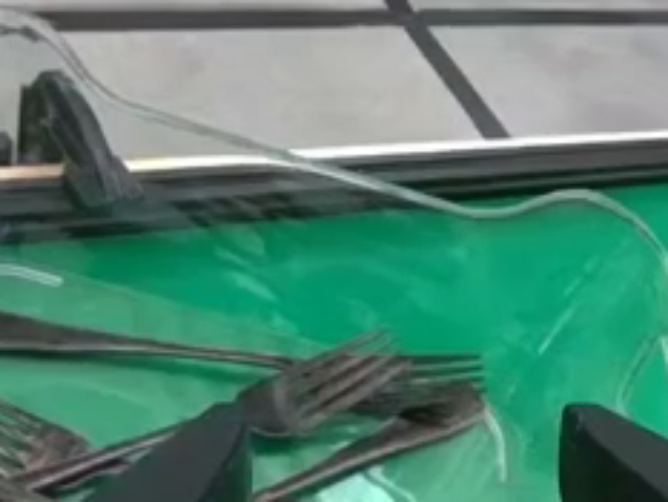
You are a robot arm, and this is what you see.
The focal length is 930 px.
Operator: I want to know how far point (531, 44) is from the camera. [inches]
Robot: 90.6 inches.
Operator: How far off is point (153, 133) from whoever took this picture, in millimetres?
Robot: About 380 millimetres from the camera.
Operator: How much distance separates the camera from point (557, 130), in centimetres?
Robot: Roughly 206.3 centimetres.
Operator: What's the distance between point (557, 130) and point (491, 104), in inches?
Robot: Roughly 6.2 inches in a straight line.
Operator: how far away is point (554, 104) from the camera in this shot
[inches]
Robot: Looks like 84.2 inches.
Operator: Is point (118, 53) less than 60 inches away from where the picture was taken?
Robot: No.
